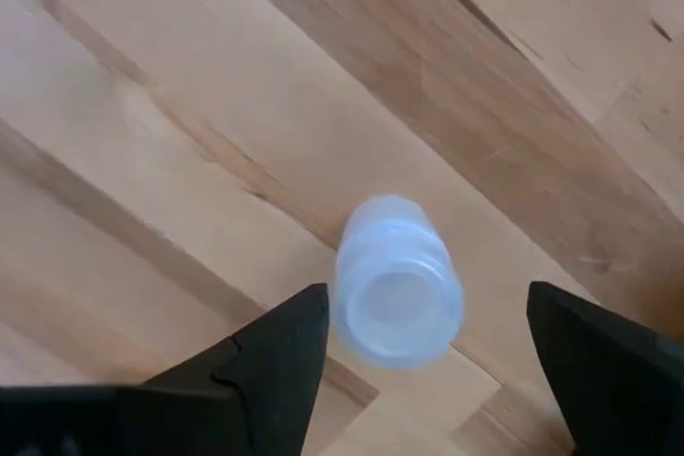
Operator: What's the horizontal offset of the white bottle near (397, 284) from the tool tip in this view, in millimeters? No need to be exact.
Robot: 10 to the left
